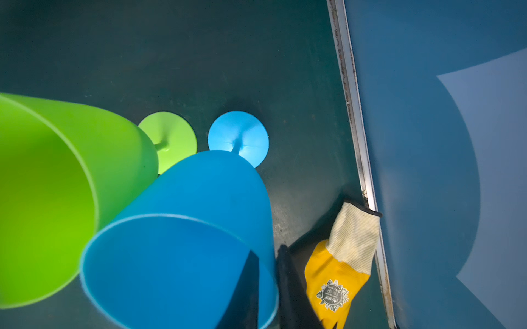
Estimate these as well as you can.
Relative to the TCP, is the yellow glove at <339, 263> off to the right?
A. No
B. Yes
B

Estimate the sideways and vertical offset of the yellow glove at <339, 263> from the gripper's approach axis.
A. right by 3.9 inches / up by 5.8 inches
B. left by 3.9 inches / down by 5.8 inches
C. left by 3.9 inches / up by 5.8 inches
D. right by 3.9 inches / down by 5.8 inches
D

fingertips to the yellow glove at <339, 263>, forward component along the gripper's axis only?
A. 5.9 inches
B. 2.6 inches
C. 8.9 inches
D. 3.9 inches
D

